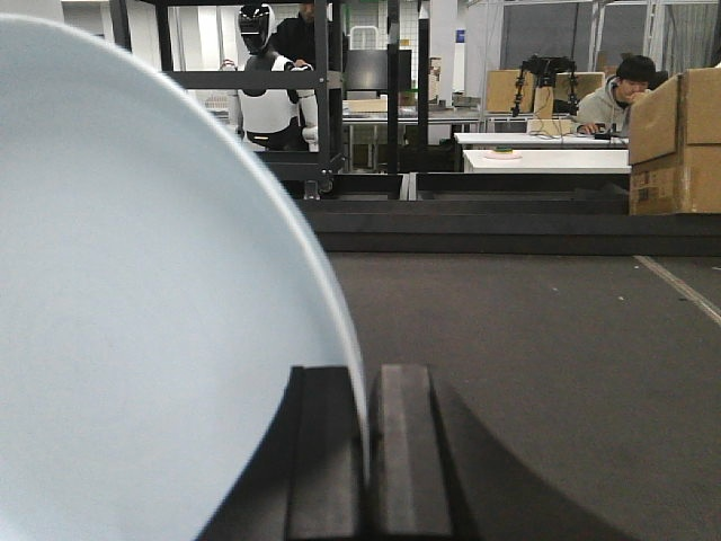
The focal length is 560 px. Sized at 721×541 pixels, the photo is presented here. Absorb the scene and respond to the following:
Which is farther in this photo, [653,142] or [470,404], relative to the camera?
[653,142]

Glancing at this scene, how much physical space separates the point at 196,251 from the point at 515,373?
0.597m

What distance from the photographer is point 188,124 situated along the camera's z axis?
11.9 centimetres

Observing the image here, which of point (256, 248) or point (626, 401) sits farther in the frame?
point (626, 401)

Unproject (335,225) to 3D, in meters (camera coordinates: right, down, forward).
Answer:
(-0.053, -0.056, 1.197)

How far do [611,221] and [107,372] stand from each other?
106.7 centimetres

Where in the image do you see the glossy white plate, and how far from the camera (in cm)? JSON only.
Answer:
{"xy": [148, 317], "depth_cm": 13.9}

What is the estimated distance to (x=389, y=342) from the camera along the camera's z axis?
77.9 cm

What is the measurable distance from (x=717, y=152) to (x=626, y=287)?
320 millimetres

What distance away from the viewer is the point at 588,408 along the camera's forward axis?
581mm

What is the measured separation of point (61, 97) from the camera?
136mm

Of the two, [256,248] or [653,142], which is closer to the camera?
[256,248]

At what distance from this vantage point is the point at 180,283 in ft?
0.450

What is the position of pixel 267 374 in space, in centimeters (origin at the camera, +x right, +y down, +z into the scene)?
(-2.2, 2.9, 13.2)

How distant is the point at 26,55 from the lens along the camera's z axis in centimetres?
12.9

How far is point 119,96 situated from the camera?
129 millimetres

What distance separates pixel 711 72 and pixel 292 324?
3.615ft

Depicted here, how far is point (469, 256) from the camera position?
1.135m
